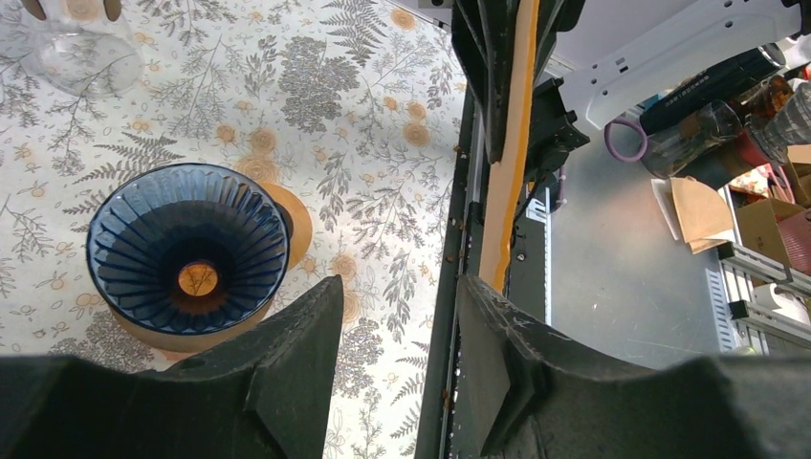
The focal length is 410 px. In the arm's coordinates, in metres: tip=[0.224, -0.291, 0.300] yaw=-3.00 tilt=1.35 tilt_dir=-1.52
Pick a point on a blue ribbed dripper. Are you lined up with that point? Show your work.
Blue ribbed dripper: pixel (188, 251)
Going straight down, the gripper lands at: (291, 377)
Error right in the image ≈ -0.093 m
Error up in the image ≈ 0.061 m
Image right, in the arm's axes = (cos(yaw), sin(yaw)) = (cos(-3.00), sin(-3.00)) = (-0.990, -0.141)
Image up, in the arm's axes = (-sin(yaw), cos(yaw)) = (0.141, -0.990)
Move = error right × image right + error up × image up = -0.093 × (-0.990, -0.141) + 0.061 × (0.141, -0.990) = (0.101, -0.047) m
New position = tip + move = (0.224, -0.291) + (0.101, -0.047) = (0.325, -0.338) m
Length of the move = √(0.101² + (-0.047)²) = 0.111 m
Lined up (within 0.02 m)? 0.111 ≥ 0.02, so no
